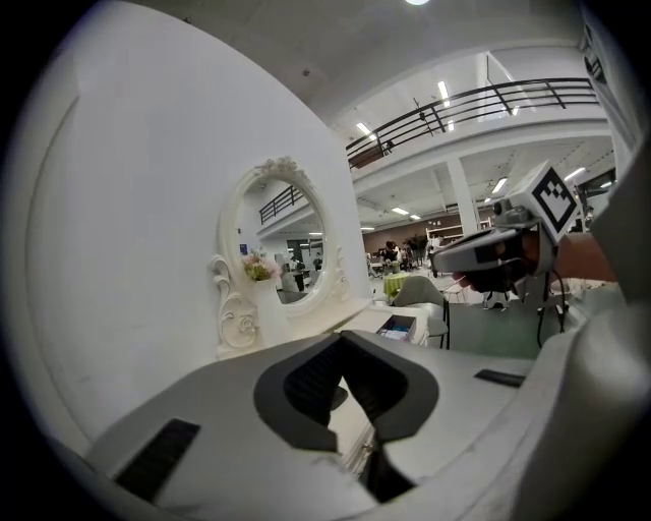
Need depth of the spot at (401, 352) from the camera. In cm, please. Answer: 7.0 centimetres
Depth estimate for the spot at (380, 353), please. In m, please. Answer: 0.073 metres
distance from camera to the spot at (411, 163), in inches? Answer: 85.7 inches
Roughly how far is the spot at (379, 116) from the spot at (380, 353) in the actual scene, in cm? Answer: 498.2 centimetres
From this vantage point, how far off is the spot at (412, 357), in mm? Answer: 64 millimetres
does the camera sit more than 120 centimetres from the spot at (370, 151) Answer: yes
